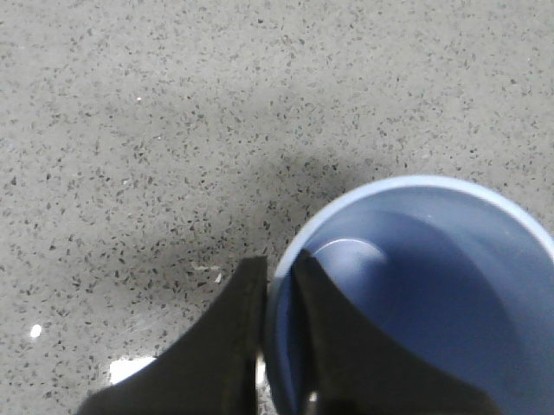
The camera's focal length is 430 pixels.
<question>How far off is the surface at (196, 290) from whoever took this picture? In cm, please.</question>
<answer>20.3 cm</answer>
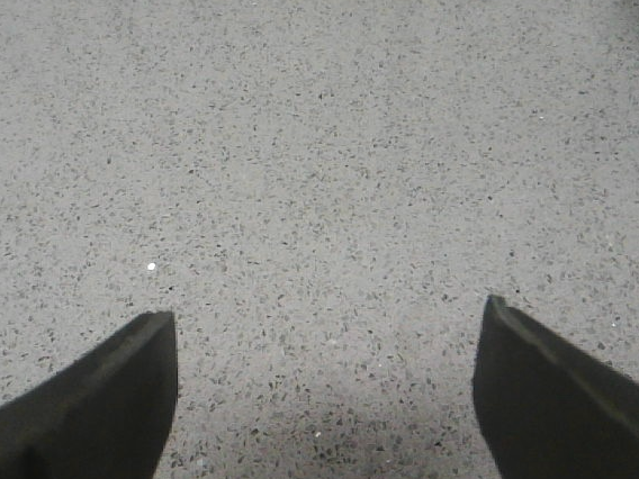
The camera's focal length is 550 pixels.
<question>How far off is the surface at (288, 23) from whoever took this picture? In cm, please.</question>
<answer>36.2 cm</answer>
